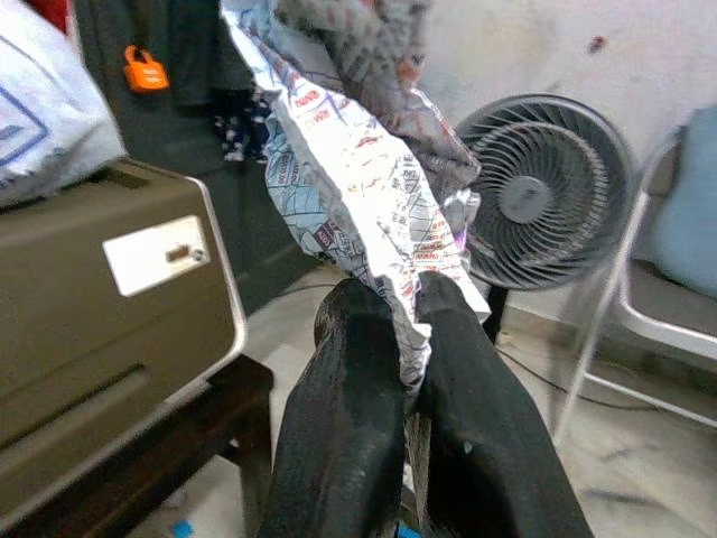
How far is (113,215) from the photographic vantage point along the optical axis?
1.269 feet

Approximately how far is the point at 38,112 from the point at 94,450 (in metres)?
0.300

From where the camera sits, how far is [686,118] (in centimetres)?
108.0

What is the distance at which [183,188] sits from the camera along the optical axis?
44.5cm

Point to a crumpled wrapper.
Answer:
[359, 167]

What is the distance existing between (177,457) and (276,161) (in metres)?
0.486

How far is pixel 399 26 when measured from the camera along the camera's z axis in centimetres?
8.8

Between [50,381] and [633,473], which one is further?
[633,473]

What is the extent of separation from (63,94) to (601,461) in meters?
1.192

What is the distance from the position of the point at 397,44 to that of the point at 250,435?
0.625 meters

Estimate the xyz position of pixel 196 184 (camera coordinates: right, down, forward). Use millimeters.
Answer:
(-163, -83, 458)

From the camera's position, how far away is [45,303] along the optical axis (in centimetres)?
34.6

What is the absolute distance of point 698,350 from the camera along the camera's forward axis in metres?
0.857

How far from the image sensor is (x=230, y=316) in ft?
1.631

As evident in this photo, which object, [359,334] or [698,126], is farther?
[698,126]

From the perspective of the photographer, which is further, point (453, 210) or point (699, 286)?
point (699, 286)

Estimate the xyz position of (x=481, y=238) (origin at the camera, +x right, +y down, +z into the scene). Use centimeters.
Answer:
(17.3, -4.1, 64.4)

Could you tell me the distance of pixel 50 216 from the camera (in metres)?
0.368
